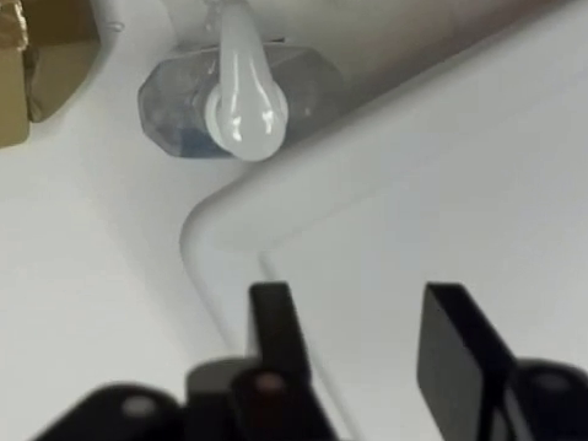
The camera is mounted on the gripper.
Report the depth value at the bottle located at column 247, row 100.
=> Roughly 9.9 inches
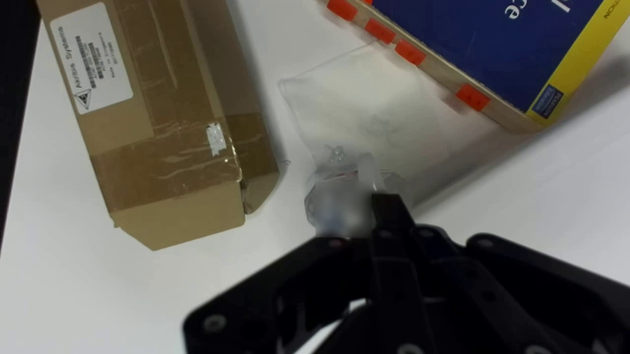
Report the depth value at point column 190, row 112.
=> Roughly 11.1 inches
